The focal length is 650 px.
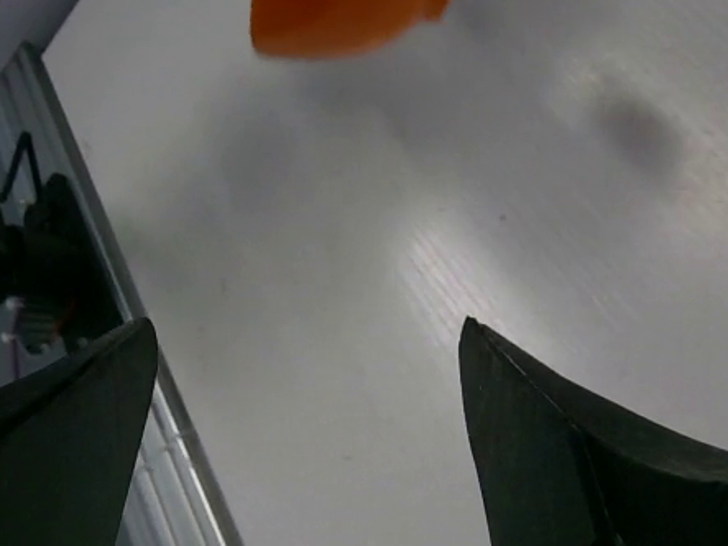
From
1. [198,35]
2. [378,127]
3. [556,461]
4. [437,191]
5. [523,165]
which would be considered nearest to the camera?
[556,461]

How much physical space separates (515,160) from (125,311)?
0.348 meters

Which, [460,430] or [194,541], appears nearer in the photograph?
[460,430]

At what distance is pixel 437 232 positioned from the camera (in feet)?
1.314

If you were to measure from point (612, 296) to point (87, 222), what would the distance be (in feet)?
1.495

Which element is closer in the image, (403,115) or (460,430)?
(460,430)

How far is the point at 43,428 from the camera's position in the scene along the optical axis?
91 millimetres

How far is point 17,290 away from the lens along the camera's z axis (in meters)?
0.524

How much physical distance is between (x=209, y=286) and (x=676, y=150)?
0.335 meters

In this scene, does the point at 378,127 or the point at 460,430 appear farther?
the point at 378,127

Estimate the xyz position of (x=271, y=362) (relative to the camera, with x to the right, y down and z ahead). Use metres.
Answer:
(-0.066, 0.064, 0.460)

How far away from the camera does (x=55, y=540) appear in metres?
0.096

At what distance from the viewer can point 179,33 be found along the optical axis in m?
0.560

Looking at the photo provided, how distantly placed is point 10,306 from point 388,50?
46.5cm

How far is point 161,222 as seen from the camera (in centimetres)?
54.3

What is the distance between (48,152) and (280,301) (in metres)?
0.351

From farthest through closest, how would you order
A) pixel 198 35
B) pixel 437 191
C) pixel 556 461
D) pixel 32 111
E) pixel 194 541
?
pixel 32 111
pixel 198 35
pixel 194 541
pixel 437 191
pixel 556 461

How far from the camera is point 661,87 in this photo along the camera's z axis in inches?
13.42

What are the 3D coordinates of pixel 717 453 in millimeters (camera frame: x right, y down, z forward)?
(42, 21, 80)

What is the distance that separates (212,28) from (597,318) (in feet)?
1.282

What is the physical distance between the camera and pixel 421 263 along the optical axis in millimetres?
405

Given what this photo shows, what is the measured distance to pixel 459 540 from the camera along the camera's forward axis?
1.217 ft

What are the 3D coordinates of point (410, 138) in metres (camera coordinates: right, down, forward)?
(0.029, -0.087, 0.420)
